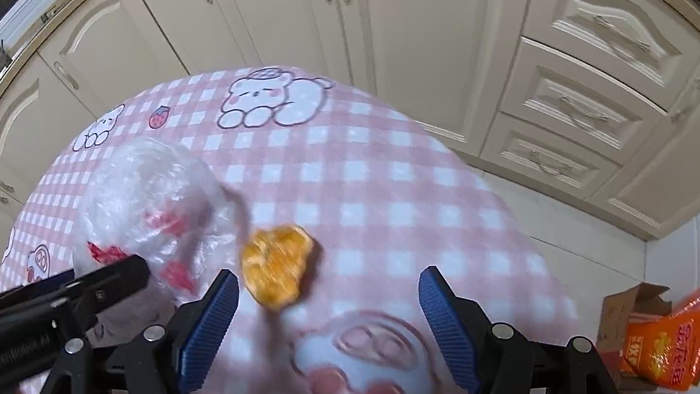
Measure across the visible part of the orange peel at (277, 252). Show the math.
Actual size ≈ 4.1 cm
Opposite edges: (259, 304), (288, 224)
Size in pixels = √((288 - 259)² + (304 - 224)²) = 85 px
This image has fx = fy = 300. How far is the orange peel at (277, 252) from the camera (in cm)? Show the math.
Depth = focal length · actual size / size in pixels = 300 · 4.1 / 85 = 14.5 cm
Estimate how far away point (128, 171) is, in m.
0.131
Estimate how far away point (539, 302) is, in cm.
11.1
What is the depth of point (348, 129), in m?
0.172
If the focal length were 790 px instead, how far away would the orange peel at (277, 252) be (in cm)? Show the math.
Depth = focal length · actual size / size in pixels = 790 · 4.1 / 85 = 38.1 cm
